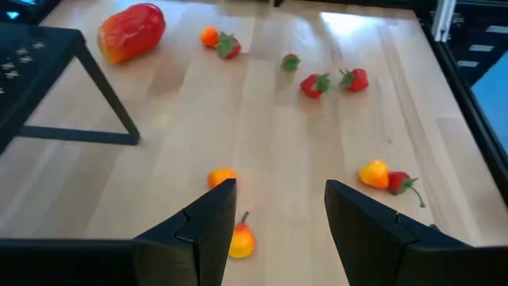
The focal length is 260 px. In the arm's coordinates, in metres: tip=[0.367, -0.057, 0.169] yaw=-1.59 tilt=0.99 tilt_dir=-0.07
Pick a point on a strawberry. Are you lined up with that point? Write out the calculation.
Strawberry: at (355, 82)
Going straight down, the gripper lands at: (255, 272)
Error right in the picture ≈ 0.146 m
Error up in the picture ≈ 0.252 m
Picture right, in the arm's axes = (cos(yaw), sin(yaw)) = (cos(-1.59), sin(-1.59)) = (-0.019, -1.000)
Picture up, in the arm's axes = (-sin(yaw), cos(yaw)) = (1.000, -0.019)
Move = error right × picture right + error up × picture up = 0.146 × (-0.019, -1.000) + 0.252 × (1.000, -0.019) = (0.249, -0.151) m
New position = tip + move = (0.367, -0.057) + (0.249, -0.151) = (0.616, -0.208) m
Distance to move = √(0.249² + (-0.151)²) = 0.291 m
Lined up (within 0.02 m)? 0.291 ≥ 0.02, so no
